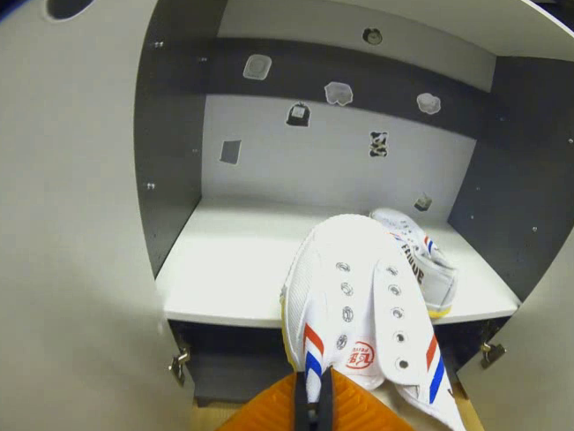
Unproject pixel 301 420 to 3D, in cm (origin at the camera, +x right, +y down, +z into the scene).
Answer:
(0.3, 7.9, 7.2)

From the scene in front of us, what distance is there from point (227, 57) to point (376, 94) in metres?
0.26

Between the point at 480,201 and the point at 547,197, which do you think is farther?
the point at 480,201

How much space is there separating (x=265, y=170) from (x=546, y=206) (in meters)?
0.47

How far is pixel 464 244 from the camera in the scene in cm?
47.1

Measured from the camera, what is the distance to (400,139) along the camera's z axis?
48.2 centimetres

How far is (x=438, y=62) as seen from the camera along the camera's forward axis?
1.263 ft

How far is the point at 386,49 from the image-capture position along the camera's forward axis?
37.6 cm

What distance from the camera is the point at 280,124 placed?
17.79 inches

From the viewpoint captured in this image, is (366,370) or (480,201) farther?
(480,201)

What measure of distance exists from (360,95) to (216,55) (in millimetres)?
247

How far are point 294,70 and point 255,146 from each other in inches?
6.32

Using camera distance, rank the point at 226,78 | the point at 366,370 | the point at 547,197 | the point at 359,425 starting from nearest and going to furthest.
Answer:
the point at 359,425 < the point at 366,370 < the point at 547,197 < the point at 226,78

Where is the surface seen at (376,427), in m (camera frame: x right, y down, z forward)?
(0.028, 0.079, 0.064)

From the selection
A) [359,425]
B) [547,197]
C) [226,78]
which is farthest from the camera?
[226,78]

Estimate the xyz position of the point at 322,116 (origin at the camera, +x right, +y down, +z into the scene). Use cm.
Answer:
(5.6, -19.1, 44.7)

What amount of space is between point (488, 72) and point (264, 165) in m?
0.49

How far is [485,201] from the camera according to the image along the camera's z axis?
0.44 metres

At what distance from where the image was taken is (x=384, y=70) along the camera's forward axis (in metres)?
0.40

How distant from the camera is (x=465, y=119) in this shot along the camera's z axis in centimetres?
45.3

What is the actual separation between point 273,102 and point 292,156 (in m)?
0.12

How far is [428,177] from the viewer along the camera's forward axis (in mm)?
531
